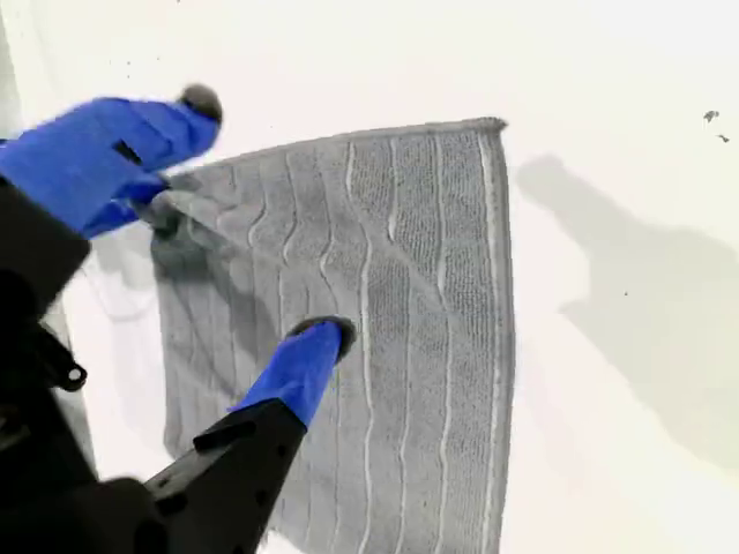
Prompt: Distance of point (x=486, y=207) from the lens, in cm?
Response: Its depth is about 18.7 cm.

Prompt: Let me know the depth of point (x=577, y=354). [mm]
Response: 198 mm.

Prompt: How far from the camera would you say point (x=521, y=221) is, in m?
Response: It's 0.200 m away.

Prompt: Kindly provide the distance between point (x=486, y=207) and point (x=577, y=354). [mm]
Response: My estimate is 67 mm.

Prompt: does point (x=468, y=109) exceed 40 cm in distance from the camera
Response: nope

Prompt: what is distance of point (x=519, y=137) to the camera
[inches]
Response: Maybe 7.6 in.

